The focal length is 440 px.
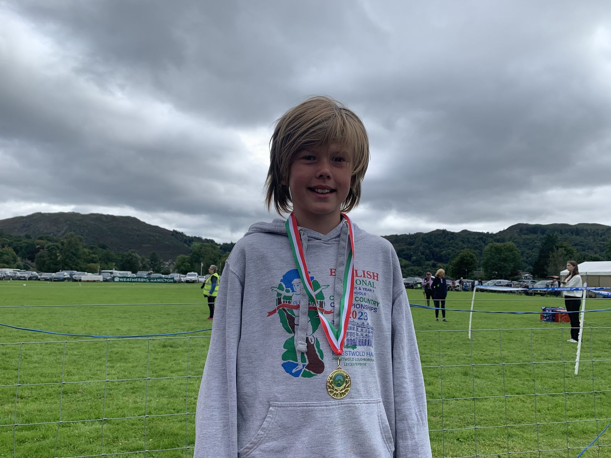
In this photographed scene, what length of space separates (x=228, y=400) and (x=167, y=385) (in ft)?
17.5

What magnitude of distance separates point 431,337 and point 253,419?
1026 centimetres

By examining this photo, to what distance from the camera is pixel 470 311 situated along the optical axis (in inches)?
174

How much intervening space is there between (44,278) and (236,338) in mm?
75040

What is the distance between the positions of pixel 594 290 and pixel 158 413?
18.0ft

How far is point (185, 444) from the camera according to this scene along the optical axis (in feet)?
13.3

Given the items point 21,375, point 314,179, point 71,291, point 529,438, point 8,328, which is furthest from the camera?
point 71,291

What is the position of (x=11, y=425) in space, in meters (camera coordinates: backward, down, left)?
(-4.09, 1.84, 2.76)

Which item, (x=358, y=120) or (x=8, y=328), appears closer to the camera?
(x=358, y=120)

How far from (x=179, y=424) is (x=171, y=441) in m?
0.51

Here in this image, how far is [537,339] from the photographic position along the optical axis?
10.8 meters

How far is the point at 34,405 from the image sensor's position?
5.15 metres

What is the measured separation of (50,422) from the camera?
4.34m

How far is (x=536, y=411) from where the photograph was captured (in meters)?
4.90

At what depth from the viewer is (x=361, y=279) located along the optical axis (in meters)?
1.46

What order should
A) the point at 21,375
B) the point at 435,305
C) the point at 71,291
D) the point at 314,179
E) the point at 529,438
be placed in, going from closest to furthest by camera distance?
the point at 314,179, the point at 529,438, the point at 21,375, the point at 435,305, the point at 71,291

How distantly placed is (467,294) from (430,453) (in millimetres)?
39368

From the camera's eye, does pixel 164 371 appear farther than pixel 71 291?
No

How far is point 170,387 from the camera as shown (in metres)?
5.95

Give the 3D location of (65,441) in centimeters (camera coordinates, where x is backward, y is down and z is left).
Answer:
(-412, 201, 226)

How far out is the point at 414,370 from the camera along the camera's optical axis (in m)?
1.50

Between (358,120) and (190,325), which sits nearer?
(358,120)

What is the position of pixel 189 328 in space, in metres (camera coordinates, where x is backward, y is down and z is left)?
(-11.43, 2.62, 3.03)
